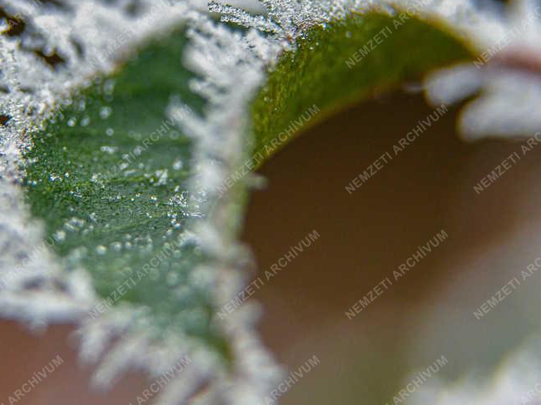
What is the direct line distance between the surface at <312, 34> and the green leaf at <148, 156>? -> around 0.009 metres
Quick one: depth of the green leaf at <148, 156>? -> around 0.057 metres
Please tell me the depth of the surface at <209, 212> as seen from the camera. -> around 0.052 metres
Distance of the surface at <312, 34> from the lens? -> around 0.057 metres
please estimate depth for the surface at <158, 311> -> around 0.053 metres
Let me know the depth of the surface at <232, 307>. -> around 0.052 metres
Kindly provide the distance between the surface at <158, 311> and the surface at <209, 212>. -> around 0.004 metres
